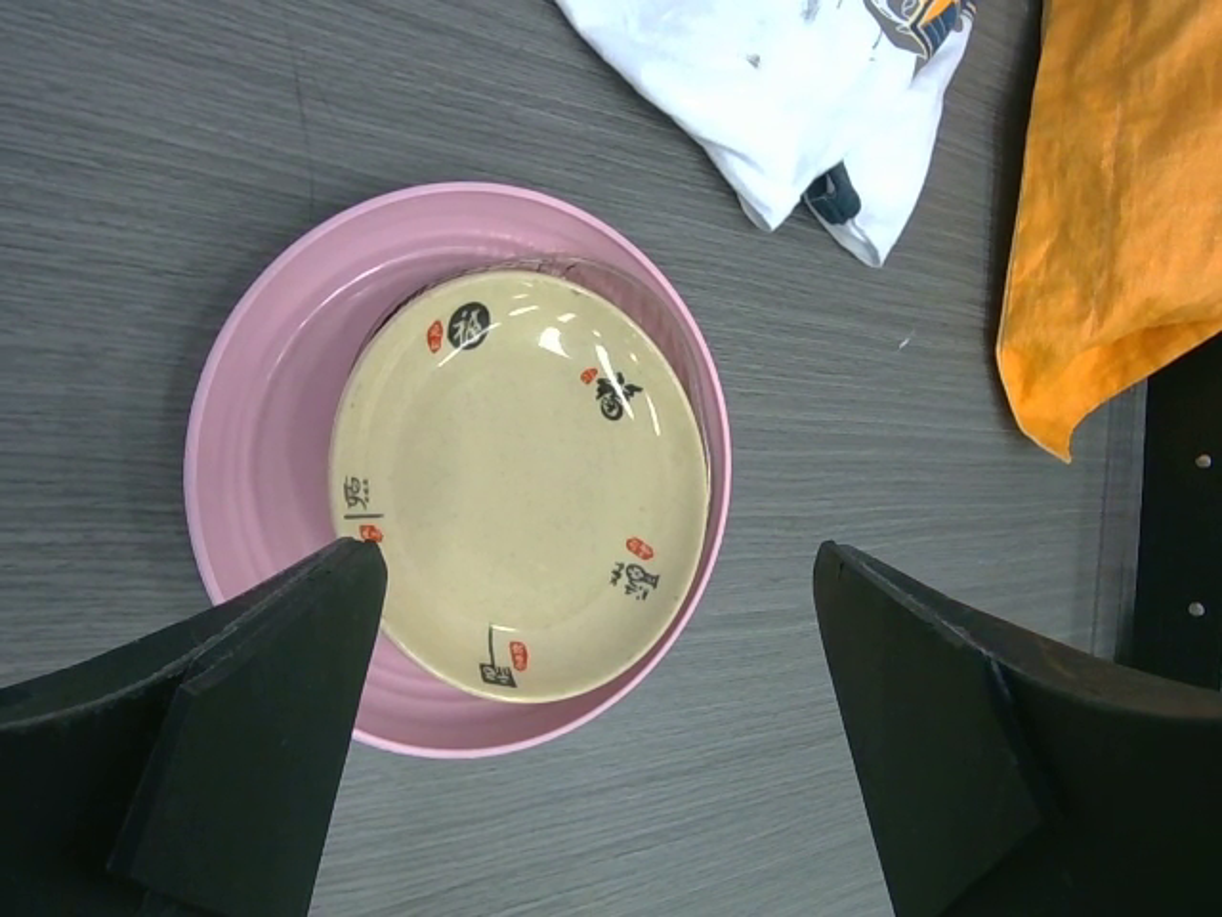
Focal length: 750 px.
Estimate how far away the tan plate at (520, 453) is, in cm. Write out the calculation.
Real size ≈ 14.9 cm
Opposite edges: (432, 291), (611, 679)
Apparent size = √((611 - 432)² + (679 - 291)²) = 427 px
Depth = focal length · real size / apparent size = 750 · 14.9 / 427 = 26.2 cm
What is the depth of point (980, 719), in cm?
8.4
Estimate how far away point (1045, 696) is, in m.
0.072
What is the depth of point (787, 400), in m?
0.365
